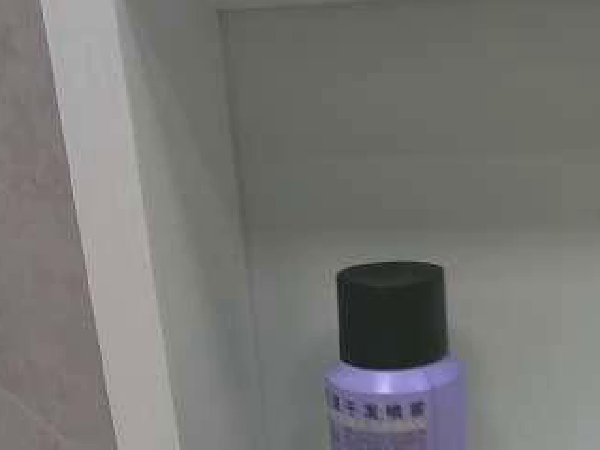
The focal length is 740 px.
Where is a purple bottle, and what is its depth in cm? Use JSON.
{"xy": [394, 392], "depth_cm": 21.2}
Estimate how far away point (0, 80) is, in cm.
27.3
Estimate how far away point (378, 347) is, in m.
0.213
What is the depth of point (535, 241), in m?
0.268
